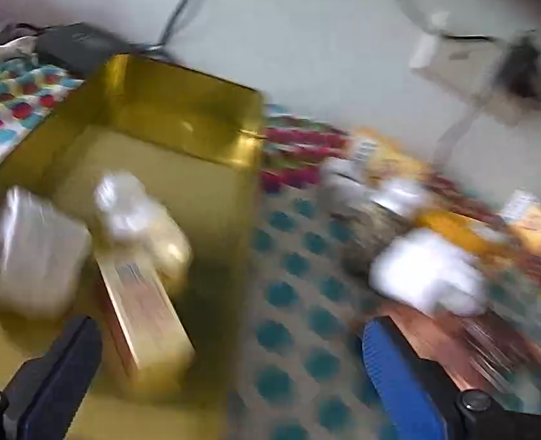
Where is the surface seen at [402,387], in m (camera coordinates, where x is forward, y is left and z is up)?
(0.087, -0.033, -0.041)

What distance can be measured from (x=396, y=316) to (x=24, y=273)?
23.0 centimetres

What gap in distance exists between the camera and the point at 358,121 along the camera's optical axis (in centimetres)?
50.1

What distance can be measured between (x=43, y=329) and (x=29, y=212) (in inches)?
2.58

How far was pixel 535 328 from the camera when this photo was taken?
349 millimetres

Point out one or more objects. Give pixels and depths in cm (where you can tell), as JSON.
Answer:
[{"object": "rolled white sock", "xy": [430, 279], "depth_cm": 24.4}, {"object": "folded white sock", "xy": [39, 260], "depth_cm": 16.9}, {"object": "gold tin tray", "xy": [231, 279]}, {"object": "gold box", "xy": [145, 318], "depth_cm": 18.0}, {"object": "brown packet", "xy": [495, 350], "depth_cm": 22.3}]

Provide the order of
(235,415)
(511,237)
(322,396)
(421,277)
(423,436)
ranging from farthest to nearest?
1. (511,237)
2. (421,277)
3. (322,396)
4. (235,415)
5. (423,436)

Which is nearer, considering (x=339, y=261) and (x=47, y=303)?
(x=47, y=303)

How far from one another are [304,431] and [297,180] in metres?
0.239

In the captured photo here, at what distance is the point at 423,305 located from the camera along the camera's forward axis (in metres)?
0.246

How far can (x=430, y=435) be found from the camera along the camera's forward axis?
0.227 feet

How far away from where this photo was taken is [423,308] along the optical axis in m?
0.246

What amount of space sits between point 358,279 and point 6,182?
264 mm

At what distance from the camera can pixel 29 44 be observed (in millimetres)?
365

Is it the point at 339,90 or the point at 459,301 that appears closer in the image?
the point at 459,301

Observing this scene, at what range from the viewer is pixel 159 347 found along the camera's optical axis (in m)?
0.172

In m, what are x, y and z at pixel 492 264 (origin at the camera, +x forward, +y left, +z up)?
(0.335, -0.214, -0.043)

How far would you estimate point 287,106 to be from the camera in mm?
500
